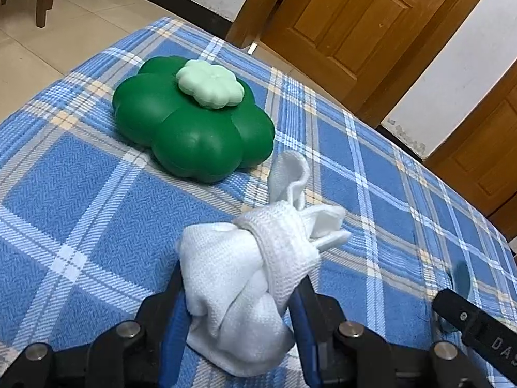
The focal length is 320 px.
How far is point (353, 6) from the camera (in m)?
1.555
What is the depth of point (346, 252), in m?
0.183
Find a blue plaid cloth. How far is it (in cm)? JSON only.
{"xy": [49, 234], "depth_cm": 11.0}
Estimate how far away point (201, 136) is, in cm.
15.1
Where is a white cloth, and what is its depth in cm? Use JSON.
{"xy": [242, 267], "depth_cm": 9.9}
